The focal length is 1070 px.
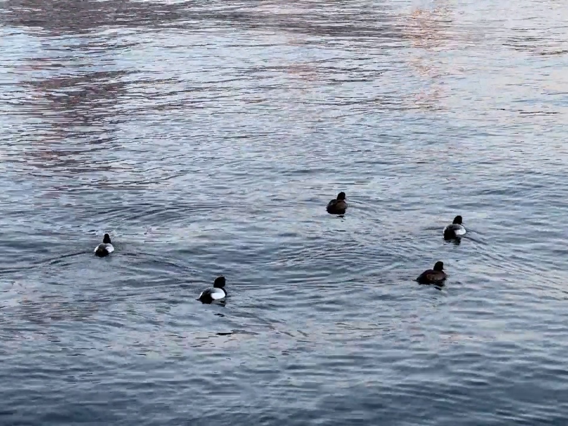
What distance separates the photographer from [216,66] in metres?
51.3

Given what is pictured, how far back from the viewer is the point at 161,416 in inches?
704

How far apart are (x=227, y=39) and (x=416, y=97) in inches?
741

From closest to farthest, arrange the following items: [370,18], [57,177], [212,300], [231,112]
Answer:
[212,300] → [57,177] → [231,112] → [370,18]

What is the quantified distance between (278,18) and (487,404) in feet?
179

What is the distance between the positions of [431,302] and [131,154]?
1552 centimetres

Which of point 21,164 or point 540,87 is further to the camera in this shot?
point 540,87

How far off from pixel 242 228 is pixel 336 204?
275 cm

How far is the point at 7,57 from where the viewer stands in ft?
178

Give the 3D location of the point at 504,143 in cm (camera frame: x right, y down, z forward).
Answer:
(755, -238, 3635)

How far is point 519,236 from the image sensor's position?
27.0m

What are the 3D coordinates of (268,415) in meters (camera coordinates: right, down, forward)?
(-0.26, 3.37, 17.84)

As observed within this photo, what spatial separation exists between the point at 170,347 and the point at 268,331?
6.60 ft

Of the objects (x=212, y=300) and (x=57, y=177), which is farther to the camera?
(x=57, y=177)

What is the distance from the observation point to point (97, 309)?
21.9 metres

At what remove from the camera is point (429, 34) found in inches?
2396

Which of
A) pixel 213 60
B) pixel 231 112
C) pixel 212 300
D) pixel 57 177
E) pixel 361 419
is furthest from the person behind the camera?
pixel 213 60

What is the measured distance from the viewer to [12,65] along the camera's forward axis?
52.1 metres

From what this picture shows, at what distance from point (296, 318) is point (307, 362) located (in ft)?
6.86

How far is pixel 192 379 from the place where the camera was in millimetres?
19085

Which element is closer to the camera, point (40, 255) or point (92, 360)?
point (92, 360)

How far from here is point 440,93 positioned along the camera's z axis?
4412 centimetres

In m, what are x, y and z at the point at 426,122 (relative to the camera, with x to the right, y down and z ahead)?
(5.25, -3.33, 39.34)
